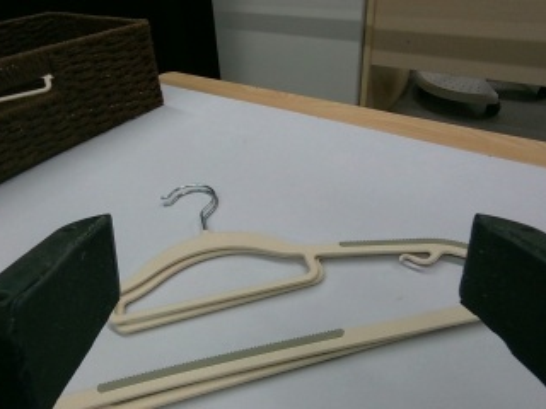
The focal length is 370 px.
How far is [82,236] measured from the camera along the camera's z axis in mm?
78

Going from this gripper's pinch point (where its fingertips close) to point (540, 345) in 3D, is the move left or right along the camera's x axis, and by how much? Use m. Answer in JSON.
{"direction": "right", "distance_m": 0.050}

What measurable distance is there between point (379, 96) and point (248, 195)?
147.6 cm

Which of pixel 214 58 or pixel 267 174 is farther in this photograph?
pixel 214 58

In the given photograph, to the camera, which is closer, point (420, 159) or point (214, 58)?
point (420, 159)

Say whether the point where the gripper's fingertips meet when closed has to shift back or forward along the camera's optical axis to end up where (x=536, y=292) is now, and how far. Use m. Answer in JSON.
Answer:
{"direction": "back", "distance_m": 0.036}

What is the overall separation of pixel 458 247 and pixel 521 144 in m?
0.233

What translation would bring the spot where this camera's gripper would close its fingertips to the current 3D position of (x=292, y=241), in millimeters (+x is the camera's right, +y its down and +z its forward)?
(12, 24, 193)

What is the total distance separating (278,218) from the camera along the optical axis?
329 millimetres

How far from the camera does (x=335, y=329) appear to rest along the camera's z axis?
0.237 metres

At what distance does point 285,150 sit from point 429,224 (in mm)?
177

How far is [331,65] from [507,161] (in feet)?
4.145

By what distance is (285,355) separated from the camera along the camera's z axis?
22.3 cm

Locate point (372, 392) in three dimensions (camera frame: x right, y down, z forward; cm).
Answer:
(5.5, 10.4, 20.6)

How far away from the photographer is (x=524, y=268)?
0.259 ft

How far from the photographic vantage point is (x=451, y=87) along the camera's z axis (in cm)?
173.6

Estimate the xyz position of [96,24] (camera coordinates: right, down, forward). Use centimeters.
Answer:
(-26.5, -27.0, 54.1)

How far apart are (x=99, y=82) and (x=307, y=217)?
325mm

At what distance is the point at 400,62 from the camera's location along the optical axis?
4.656ft

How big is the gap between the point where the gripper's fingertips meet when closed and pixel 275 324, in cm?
15.0

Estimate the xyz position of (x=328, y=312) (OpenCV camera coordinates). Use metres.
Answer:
(0.037, 0.072, 0.249)

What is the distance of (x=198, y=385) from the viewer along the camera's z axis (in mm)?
212

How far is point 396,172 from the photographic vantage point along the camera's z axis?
0.374m

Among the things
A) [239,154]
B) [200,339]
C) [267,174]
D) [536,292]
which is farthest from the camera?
[239,154]

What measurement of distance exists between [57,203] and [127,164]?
87 millimetres

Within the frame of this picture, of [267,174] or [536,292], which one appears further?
[267,174]

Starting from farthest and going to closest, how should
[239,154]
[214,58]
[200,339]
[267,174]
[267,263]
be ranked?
1. [214,58]
2. [239,154]
3. [267,174]
4. [267,263]
5. [200,339]
